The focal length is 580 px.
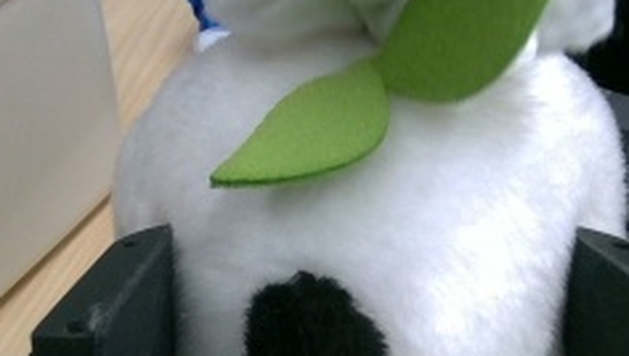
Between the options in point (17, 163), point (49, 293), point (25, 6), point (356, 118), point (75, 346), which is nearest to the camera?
point (75, 346)

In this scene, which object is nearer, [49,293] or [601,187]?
[601,187]

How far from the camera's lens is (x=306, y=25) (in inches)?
3.82

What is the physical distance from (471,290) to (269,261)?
0.095 feet

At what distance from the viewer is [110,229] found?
0.327m

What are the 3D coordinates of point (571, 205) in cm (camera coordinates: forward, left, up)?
(9.2, -4.1, -0.5)

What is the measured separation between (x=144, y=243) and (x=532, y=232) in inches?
2.32

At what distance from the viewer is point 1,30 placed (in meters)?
0.229

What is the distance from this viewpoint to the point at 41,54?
0.252 metres

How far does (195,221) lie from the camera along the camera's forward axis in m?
0.091

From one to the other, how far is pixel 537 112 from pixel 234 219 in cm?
5.1

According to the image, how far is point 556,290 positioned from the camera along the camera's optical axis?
8.7cm

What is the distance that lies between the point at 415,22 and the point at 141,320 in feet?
0.189

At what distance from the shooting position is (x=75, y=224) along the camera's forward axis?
1.032ft

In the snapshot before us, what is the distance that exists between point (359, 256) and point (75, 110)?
0.243 metres

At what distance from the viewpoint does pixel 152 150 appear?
4.02 inches

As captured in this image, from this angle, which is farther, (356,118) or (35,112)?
(35,112)

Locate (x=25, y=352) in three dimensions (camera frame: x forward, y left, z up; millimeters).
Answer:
(268, 139, -83)

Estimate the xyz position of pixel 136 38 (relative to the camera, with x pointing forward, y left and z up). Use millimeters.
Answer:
(473, 143, 112)

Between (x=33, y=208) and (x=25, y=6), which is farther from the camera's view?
(x=33, y=208)

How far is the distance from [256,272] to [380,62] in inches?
1.47

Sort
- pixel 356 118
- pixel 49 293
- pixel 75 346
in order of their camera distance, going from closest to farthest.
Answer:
pixel 75 346
pixel 356 118
pixel 49 293

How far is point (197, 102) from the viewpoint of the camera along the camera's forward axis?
10.0 centimetres
